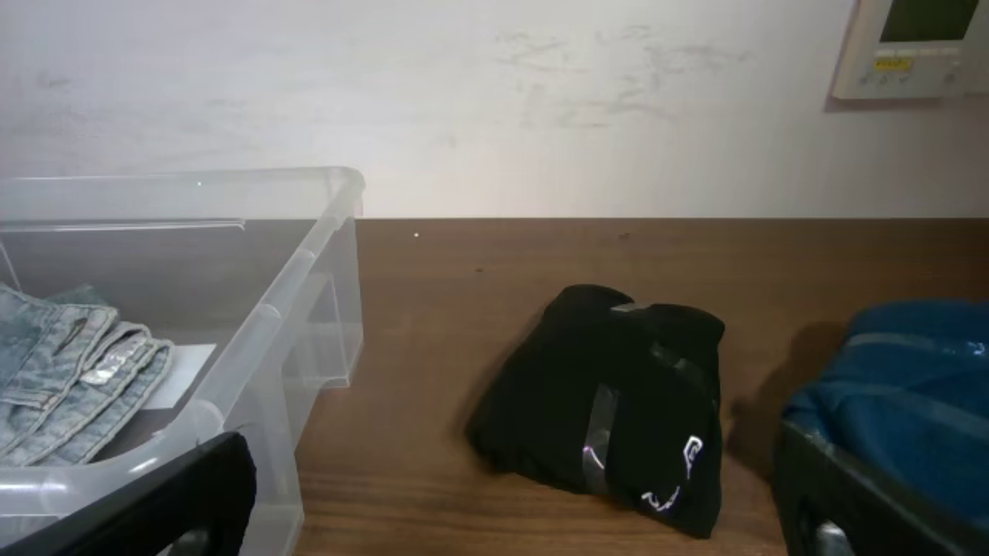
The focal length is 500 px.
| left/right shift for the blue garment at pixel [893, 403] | 21.5 cm right |
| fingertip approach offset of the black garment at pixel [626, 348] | 19.3 cm |
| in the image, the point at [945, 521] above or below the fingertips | below |
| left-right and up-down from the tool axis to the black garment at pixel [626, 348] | 8.3 cm right, then 9.8 cm down |
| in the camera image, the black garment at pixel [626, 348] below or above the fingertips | above |
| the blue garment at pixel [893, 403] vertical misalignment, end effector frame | 10.1 cm down |
